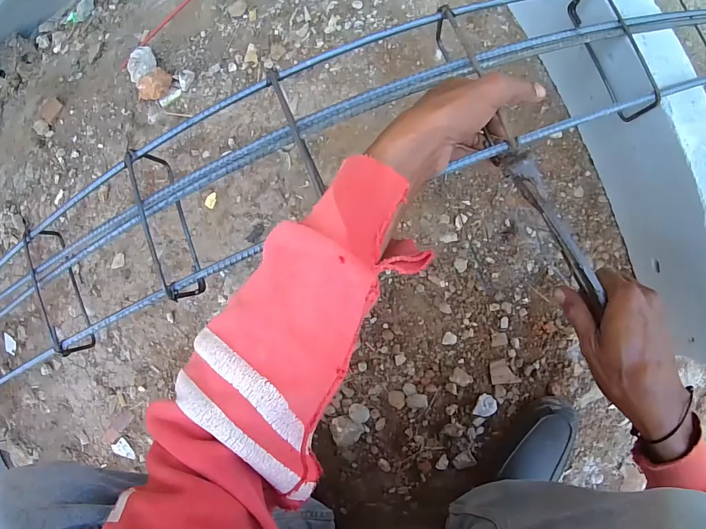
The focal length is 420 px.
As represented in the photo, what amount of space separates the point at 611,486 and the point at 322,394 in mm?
574

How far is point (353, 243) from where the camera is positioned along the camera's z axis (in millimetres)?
257

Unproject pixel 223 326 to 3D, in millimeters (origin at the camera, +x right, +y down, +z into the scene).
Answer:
(-77, 36, 239)

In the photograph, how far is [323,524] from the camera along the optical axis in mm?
449

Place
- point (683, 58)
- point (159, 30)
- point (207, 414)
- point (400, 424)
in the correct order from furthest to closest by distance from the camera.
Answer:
point (159, 30) → point (400, 424) → point (683, 58) → point (207, 414)

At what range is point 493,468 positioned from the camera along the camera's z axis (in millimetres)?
528

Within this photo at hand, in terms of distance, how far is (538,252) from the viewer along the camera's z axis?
52.3 cm

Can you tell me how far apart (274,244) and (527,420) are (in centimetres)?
44.6

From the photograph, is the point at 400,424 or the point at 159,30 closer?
the point at 400,424

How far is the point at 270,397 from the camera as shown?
0.733 feet

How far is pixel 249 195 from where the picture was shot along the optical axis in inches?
22.93

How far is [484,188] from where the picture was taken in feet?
1.740

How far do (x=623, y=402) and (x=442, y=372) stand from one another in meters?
0.295

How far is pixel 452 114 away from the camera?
27.2cm

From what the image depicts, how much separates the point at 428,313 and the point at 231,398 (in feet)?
1.208

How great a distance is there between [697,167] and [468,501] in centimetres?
46.5

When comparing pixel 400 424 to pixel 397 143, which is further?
pixel 400 424

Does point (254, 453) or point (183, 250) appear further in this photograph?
point (183, 250)

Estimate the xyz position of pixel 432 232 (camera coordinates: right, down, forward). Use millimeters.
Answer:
(104, -42, 544)

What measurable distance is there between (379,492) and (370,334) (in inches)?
9.44

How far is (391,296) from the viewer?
55.2 centimetres

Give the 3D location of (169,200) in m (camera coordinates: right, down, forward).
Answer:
(-0.162, -0.057, 0.344)

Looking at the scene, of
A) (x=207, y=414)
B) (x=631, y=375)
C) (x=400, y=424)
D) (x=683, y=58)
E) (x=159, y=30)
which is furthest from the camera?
(x=159, y=30)
